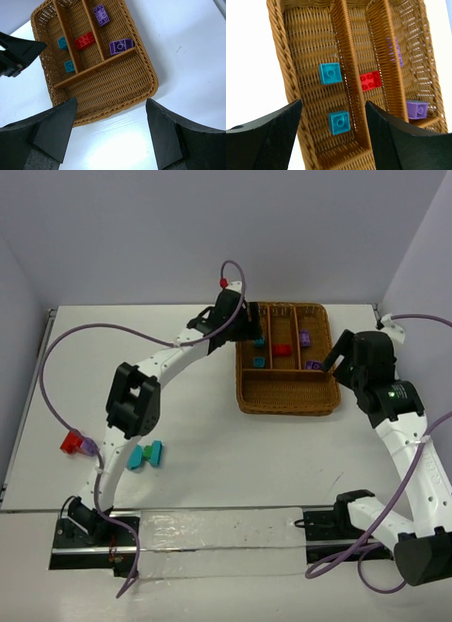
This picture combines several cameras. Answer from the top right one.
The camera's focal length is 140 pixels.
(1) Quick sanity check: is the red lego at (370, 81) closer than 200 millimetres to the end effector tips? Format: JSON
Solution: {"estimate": true}
